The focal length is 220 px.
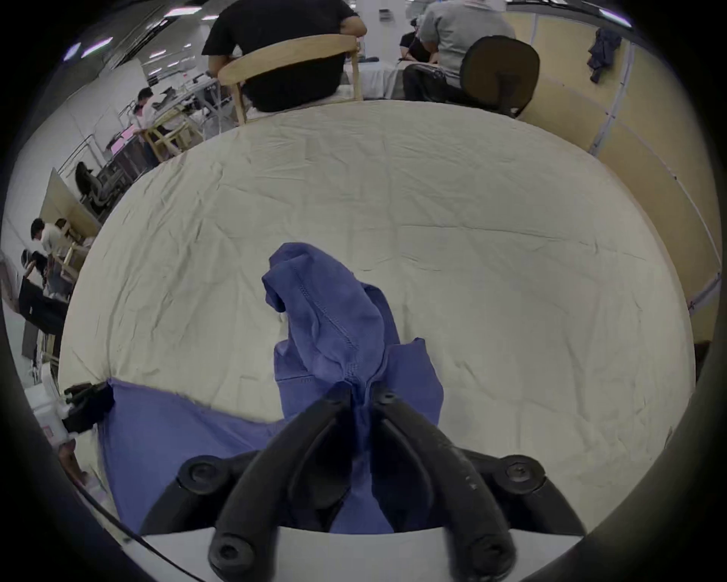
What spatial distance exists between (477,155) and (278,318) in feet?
1.187

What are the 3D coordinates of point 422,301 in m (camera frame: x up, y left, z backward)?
(-0.007, -0.046, -0.167)

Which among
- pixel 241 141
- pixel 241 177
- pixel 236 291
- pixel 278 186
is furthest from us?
pixel 241 141

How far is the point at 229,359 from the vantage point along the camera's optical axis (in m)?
0.154

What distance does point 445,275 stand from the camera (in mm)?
176

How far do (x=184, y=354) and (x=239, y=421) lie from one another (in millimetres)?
93

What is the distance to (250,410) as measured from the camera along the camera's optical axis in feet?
0.444

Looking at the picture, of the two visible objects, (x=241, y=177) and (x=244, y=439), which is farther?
(x=241, y=177)

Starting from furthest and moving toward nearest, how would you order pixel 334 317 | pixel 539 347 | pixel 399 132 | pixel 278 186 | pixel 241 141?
pixel 241 141 > pixel 399 132 > pixel 278 186 > pixel 539 347 > pixel 334 317

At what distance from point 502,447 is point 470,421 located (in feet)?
0.123

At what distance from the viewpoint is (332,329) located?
11.0 centimetres

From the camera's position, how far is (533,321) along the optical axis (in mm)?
150

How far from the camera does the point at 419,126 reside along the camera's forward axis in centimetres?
31.9

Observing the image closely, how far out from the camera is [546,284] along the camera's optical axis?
164 mm

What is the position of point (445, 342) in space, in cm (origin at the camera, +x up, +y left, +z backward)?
(-3.8, -6.1, -15.1)

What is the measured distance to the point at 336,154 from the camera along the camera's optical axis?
10.90 inches

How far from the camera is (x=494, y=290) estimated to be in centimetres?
16.6

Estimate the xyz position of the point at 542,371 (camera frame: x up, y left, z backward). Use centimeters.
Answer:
(-6.7, -14.9, -13.0)

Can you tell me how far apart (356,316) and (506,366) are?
0.416 ft

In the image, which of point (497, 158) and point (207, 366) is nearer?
point (207, 366)

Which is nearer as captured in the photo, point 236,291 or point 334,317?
point 334,317

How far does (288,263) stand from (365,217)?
0.395 ft

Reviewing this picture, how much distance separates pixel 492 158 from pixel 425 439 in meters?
0.386
